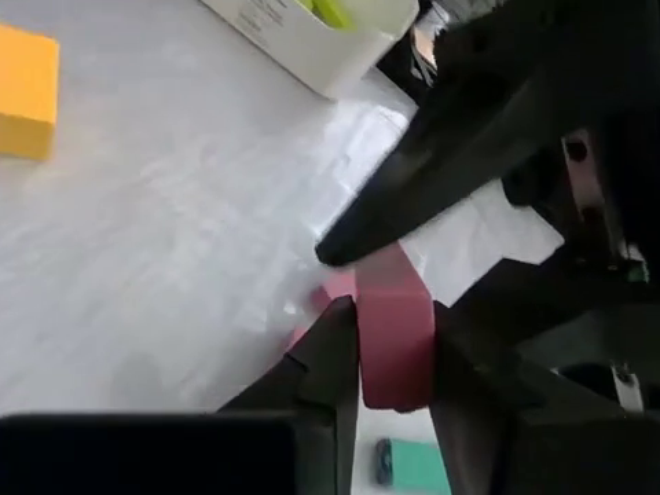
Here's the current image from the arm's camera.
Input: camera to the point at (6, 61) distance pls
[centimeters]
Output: 21.9 cm from the camera.
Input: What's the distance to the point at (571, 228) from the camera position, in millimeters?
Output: I'd estimate 147 mm.
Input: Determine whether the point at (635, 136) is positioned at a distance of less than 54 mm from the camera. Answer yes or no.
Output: No.
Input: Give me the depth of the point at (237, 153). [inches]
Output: Somewhere near 12.5 in.
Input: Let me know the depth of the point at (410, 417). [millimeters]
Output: Estimated at 282 mm.
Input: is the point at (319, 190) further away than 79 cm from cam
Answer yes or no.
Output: No.
